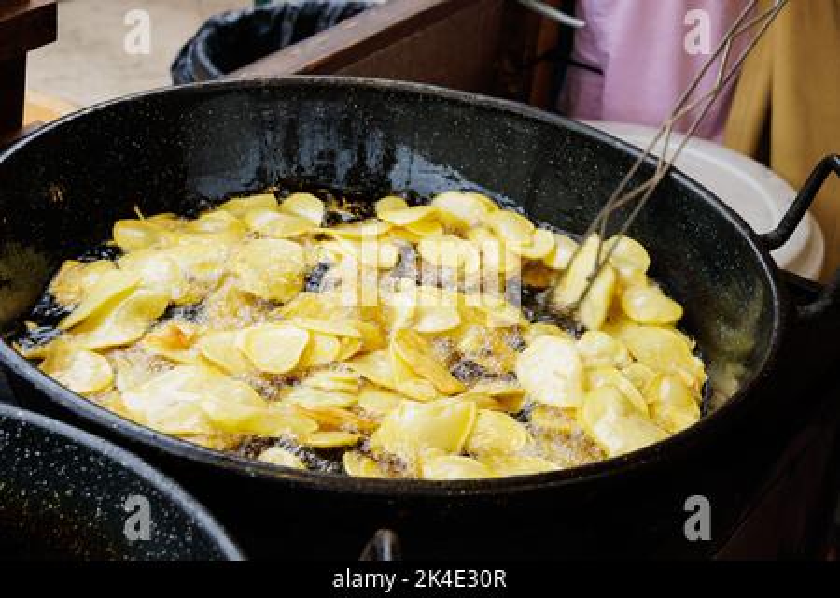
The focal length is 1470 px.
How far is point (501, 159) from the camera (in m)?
1.213
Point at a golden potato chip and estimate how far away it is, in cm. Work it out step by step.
Pixel: (424, 428)
Endpoints: (370, 440), (475, 417)
Apparent size = √((475 - 370)² + (440 - 417)²) = 107 px
Real size ≈ 7.1 cm
Depth = focal length · real size / apparent size = 1470 · 7.1 / 107 = 97.5 cm
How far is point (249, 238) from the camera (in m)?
1.149
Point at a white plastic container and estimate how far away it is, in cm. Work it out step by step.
Pixel: (742, 193)
Endpoints: (588, 122), (824, 253)
Apparent size = √((824 - 588)² + (253 - 122)²) = 270 px
Real size ≈ 25.9 cm
Depth = focal length · real size / apparent size = 1470 · 25.9 / 270 = 141.0 cm
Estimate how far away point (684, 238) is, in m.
1.150
